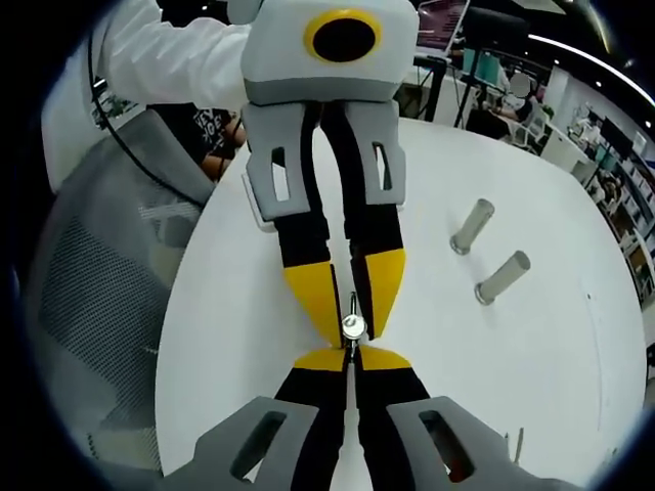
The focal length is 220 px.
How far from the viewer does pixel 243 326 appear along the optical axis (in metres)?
0.162

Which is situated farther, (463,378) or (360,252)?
(463,378)

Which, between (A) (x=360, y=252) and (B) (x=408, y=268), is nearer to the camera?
(A) (x=360, y=252)

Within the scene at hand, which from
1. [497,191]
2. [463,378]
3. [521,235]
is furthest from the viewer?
[497,191]

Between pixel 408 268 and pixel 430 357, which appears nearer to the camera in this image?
pixel 430 357

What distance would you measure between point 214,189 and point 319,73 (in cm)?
26.6

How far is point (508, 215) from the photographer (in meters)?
0.256

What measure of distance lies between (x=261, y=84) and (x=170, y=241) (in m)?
0.229

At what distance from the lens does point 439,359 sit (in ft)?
0.490

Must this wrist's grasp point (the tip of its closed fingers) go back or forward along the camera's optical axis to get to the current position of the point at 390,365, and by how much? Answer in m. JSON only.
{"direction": "back", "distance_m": 0.042}

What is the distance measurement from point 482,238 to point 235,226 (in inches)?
11.49

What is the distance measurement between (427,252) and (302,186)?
0.162m

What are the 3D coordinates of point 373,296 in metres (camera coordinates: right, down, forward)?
(0.015, 0.021, 0.100)

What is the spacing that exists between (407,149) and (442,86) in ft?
5.723

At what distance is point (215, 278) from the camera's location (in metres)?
0.186

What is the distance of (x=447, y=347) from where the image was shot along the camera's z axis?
0.155 m

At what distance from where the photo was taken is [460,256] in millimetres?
210

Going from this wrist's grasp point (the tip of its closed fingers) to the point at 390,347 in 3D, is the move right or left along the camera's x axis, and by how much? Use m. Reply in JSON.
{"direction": "right", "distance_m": 0.035}

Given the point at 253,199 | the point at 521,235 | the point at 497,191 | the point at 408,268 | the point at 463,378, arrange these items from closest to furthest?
the point at 253,199 → the point at 463,378 → the point at 408,268 → the point at 521,235 → the point at 497,191

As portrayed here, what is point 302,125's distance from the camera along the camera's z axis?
92 millimetres

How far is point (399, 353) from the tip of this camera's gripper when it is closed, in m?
0.055

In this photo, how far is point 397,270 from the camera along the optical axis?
0.333 ft

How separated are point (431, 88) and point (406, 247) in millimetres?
709

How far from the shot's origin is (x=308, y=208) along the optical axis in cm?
9.3

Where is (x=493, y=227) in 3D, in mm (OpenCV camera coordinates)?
(205, -31, 238)

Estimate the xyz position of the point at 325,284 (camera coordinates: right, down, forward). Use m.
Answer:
(-0.006, 0.015, 0.093)

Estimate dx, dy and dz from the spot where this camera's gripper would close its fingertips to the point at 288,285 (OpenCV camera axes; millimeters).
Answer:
(-50, -31, 61)
